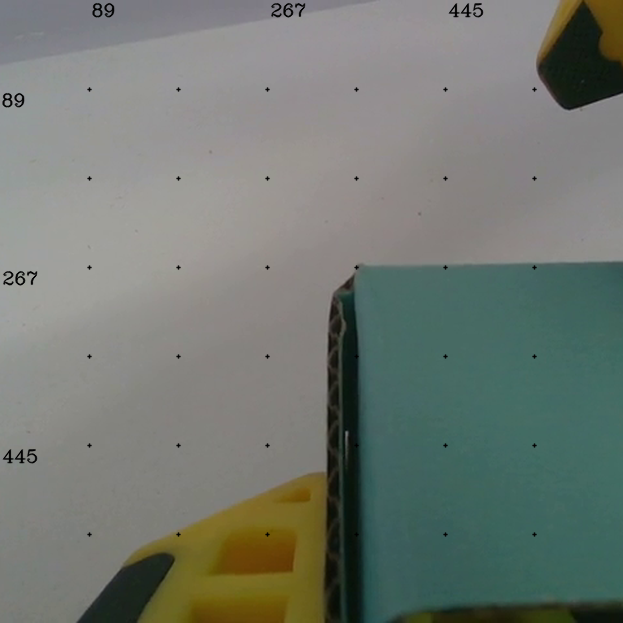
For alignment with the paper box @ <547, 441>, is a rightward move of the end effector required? Yes.
